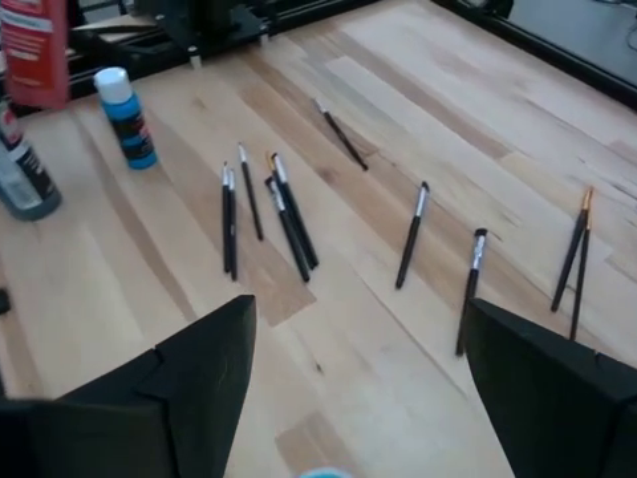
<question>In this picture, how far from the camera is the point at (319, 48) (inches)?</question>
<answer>Somewhere near 24.4 in.</answer>
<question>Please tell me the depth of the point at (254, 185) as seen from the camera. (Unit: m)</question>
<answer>0.448 m from the camera.</answer>
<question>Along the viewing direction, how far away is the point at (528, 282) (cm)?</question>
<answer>The camera is 38.1 cm from the point at (528, 282).</answer>
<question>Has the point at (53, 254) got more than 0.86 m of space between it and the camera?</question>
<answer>Nope</answer>
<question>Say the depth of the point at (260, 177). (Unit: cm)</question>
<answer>Approximately 45.5 cm.</answer>
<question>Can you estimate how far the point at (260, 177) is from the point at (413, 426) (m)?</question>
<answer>Around 0.280 m, point to point.</answer>
